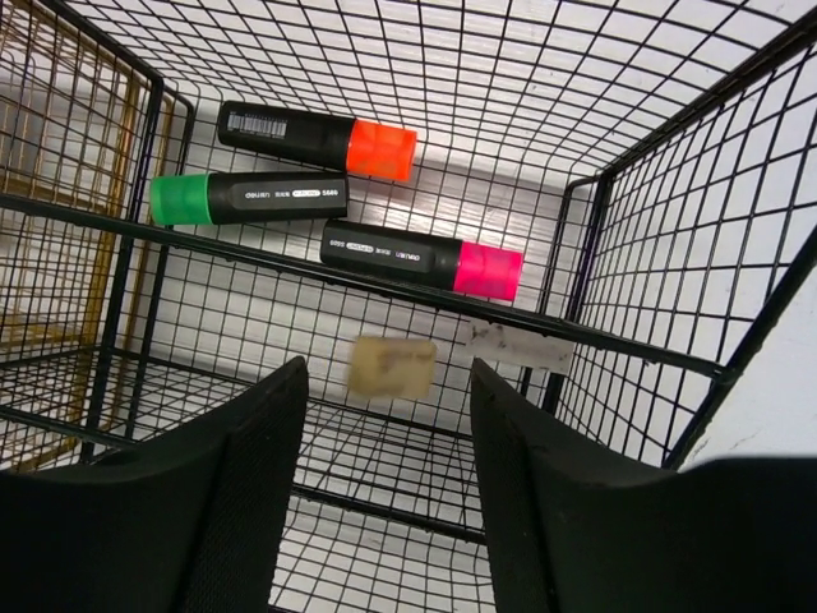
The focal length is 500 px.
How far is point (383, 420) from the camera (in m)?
0.31
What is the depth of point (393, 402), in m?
0.31
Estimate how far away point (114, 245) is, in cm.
29.6
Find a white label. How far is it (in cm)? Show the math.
Location: (517, 349)
Endpoints: (463, 336), (572, 358)
Size in the image = sqrt((572 - 463)**2 + (358 - 336)**2) = 111 px
Real size ~ 5.6 cm
Depth = focal length * real size / size in the image = 500 * 5.6 / 111 = 25.2 cm
